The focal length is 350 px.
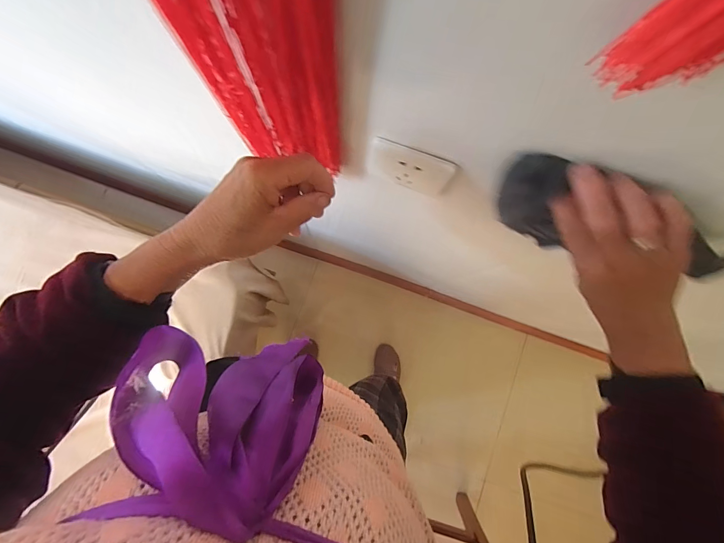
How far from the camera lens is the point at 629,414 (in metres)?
0.31

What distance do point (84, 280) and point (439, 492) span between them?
1379mm

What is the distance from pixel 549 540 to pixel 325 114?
1312mm

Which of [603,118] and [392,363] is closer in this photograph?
[603,118]

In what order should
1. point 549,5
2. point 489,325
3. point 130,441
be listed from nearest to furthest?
point 130,441
point 549,5
point 489,325

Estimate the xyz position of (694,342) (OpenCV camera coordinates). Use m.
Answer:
(0.707, 0.152, 0.746)

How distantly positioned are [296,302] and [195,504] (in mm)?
1067

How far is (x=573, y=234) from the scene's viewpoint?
0.29 m

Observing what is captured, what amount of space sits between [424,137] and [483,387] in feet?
3.91

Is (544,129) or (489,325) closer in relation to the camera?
(544,129)

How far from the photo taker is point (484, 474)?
1223mm

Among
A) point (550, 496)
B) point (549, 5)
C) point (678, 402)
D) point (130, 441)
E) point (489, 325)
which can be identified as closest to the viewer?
point (130, 441)

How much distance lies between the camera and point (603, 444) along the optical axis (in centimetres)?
31.6

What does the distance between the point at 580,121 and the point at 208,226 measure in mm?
301

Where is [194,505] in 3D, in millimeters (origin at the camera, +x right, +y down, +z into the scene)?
(-79, 110, 165)

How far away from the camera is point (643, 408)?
0.30m

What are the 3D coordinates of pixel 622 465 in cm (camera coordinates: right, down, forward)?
(22.2, 16.6, 30.0)

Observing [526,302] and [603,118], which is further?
[526,302]

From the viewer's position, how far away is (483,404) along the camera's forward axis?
1294mm

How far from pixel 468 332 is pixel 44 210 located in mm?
1316

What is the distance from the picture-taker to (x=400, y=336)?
5.015 feet

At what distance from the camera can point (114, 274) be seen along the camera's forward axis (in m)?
0.25

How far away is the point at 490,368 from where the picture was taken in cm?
131.3
